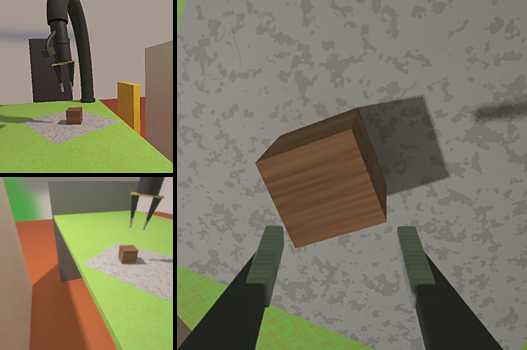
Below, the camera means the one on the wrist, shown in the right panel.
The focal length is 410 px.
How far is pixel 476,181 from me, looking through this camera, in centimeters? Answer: 25 cm
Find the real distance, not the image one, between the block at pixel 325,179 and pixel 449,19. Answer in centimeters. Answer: 11 cm
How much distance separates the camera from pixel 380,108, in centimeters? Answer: 23 cm
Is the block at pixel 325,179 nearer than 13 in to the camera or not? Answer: yes
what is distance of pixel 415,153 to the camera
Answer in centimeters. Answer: 24 cm
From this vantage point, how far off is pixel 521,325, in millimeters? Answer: 279 mm
